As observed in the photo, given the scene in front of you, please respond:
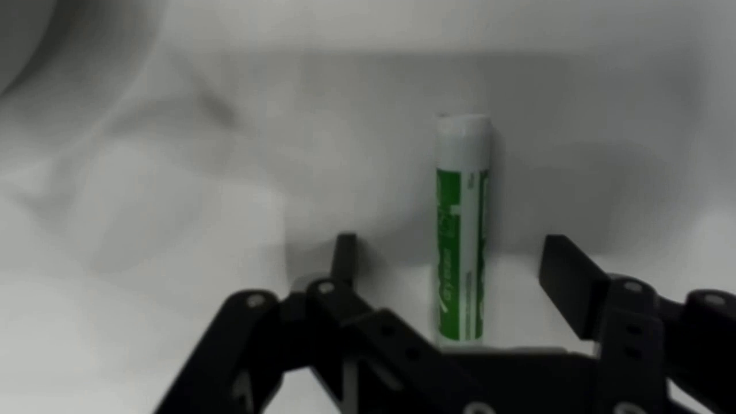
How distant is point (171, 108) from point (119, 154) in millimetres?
27

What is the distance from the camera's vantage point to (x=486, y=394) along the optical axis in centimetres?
7.4

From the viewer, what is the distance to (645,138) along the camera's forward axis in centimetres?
15.7

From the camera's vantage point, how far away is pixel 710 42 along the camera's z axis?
0.485 ft

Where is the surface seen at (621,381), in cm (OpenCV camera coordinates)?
(4.5, 3.1, 7.6)

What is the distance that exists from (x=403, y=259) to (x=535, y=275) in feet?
0.178

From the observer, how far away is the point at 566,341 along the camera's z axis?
0.181 meters

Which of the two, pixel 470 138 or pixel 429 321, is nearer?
pixel 470 138

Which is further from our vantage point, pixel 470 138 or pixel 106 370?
pixel 106 370

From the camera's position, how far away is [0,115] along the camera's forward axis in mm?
154

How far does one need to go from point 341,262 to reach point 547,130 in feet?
0.295

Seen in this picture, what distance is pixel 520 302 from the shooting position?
0.176 meters

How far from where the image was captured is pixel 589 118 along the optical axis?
155 mm

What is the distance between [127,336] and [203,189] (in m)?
0.074

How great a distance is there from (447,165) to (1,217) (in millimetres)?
172

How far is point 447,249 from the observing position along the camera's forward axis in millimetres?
157

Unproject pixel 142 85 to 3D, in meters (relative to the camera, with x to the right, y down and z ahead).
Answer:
(-0.082, -0.044, 0.152)

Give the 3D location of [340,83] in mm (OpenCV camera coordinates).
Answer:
(-11, -45, 152)

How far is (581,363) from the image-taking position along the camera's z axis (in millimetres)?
92

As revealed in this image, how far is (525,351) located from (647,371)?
0.079 ft

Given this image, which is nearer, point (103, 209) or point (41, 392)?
point (103, 209)
